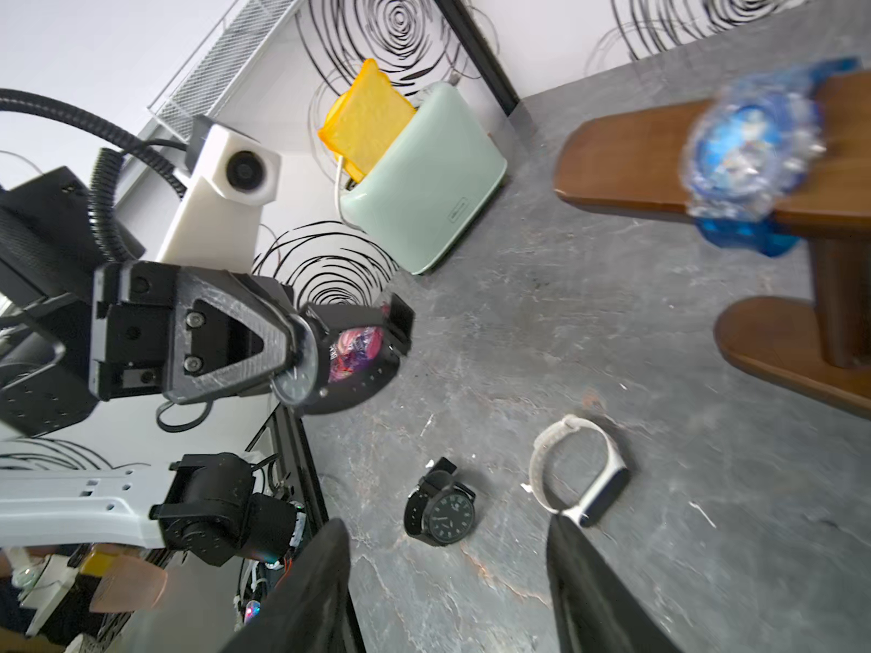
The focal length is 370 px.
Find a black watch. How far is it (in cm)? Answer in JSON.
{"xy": [440, 506], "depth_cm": 29.0}
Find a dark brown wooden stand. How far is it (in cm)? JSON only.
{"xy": [857, 359], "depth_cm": 18.4}
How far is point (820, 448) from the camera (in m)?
0.192
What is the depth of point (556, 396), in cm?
31.4
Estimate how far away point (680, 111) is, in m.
0.160
